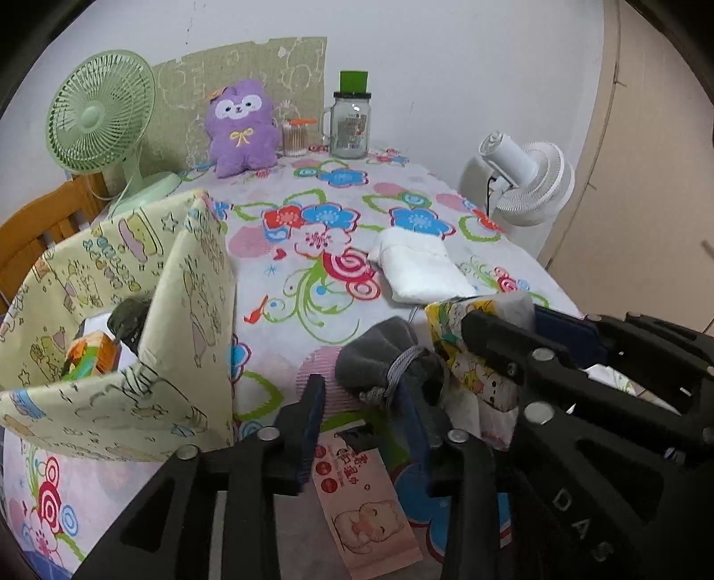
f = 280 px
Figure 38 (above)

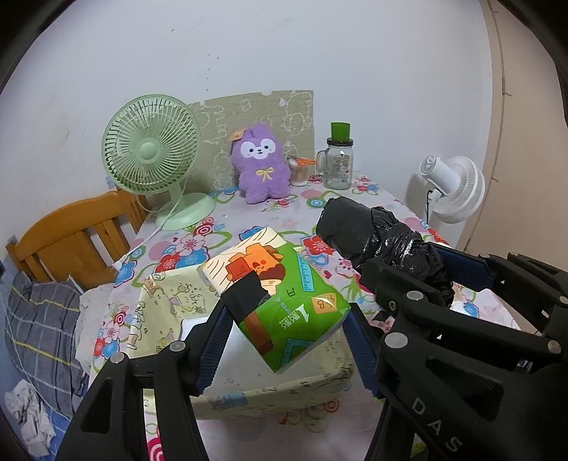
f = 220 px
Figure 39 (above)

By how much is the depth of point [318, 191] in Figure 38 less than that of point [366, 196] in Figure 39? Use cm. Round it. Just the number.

18

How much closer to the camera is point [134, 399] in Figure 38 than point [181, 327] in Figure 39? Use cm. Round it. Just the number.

20

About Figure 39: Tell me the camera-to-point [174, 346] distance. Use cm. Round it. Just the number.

7

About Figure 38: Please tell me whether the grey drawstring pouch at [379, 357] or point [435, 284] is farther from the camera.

point [435, 284]

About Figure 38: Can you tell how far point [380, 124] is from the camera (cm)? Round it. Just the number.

57

